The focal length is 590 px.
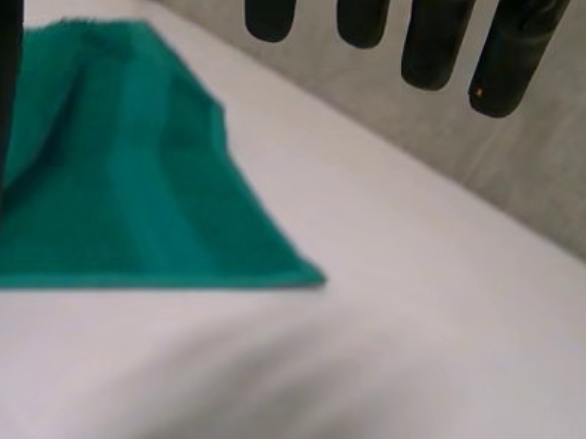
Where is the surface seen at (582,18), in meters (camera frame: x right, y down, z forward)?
(0.267, -0.185, 0.568)

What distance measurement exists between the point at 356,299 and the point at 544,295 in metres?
0.20

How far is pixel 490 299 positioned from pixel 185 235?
236 mm

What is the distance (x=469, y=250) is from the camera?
515 mm

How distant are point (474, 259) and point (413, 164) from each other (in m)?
0.18

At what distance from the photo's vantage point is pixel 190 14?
855 millimetres

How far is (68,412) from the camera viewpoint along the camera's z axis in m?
0.24

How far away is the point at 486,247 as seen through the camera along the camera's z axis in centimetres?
53.6

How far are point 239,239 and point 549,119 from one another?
0.37m

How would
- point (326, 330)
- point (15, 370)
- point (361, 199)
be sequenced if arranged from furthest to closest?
point (361, 199), point (326, 330), point (15, 370)

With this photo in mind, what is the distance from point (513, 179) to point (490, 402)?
32.6 centimetres

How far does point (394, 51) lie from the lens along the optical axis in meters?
0.68

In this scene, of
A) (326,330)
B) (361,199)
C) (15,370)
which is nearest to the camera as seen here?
(15,370)

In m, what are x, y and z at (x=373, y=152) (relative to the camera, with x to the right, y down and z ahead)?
(0.085, -0.071, 0.645)

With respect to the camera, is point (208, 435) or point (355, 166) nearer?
point (208, 435)

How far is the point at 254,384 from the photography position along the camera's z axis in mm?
297

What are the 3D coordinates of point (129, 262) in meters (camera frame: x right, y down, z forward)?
(-0.095, 0.025, 0.341)

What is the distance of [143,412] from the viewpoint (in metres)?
0.26

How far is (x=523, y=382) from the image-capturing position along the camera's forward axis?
38.4cm

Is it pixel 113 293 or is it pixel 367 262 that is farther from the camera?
pixel 367 262

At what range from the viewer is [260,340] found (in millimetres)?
324

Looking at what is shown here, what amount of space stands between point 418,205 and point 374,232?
98 mm

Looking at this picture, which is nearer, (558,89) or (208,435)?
(208,435)
